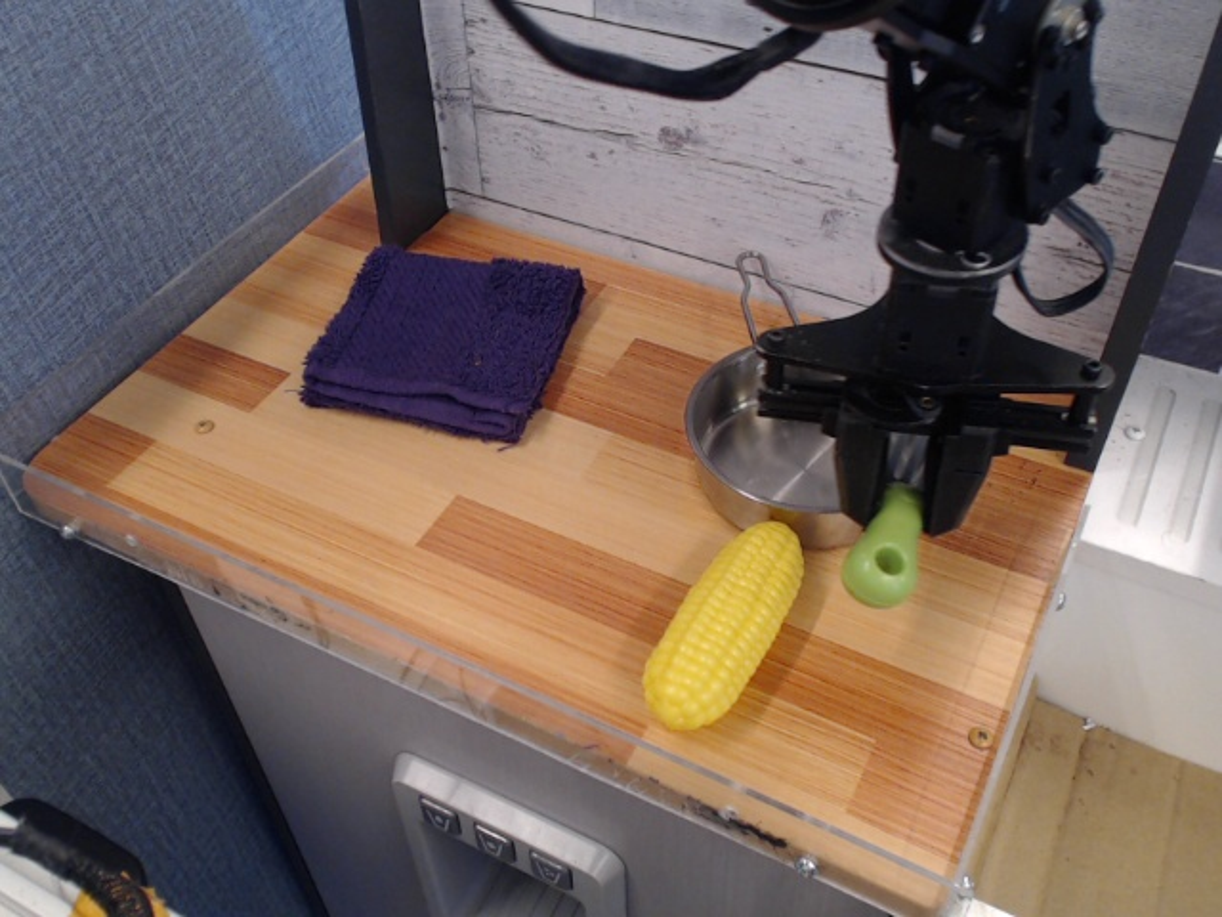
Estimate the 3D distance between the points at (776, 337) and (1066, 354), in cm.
8.6
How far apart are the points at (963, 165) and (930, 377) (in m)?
0.071
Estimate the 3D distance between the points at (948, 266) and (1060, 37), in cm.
6.5
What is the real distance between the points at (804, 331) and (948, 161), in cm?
8.1
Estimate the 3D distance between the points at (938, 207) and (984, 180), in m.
0.017
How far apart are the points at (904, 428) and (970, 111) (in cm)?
10.5
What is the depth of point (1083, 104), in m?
0.284
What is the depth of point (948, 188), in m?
0.298
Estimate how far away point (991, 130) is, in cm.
28.9
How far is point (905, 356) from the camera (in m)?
0.338
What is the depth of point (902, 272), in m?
0.312
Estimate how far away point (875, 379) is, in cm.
34.7
